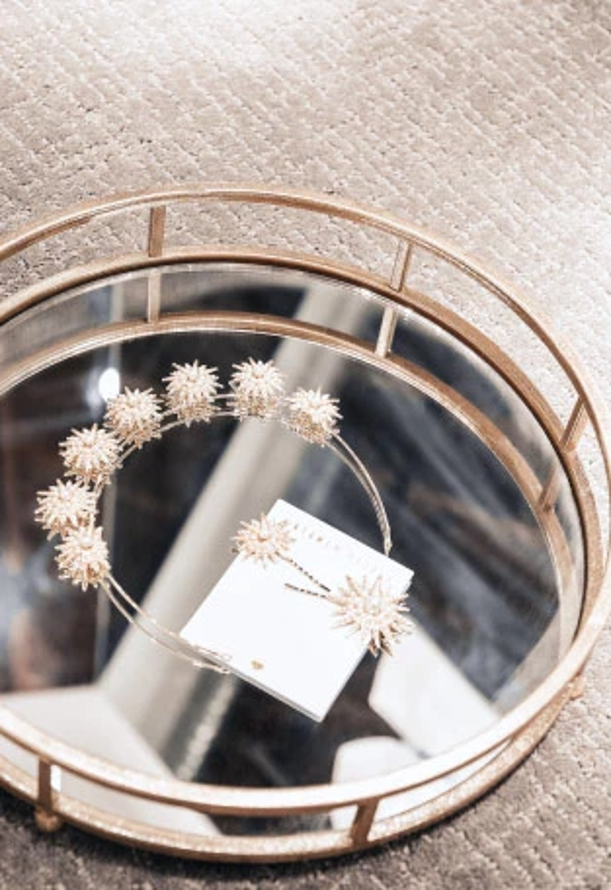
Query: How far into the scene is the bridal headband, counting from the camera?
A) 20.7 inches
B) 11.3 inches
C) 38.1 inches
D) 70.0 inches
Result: C
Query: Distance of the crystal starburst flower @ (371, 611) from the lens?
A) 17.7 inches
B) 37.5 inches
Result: B
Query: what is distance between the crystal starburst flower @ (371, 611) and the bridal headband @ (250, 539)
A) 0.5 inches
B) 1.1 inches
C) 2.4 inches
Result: C
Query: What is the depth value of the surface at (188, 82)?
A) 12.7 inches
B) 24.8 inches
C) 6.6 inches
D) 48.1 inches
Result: D
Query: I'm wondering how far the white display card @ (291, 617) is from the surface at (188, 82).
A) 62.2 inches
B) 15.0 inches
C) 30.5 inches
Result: B
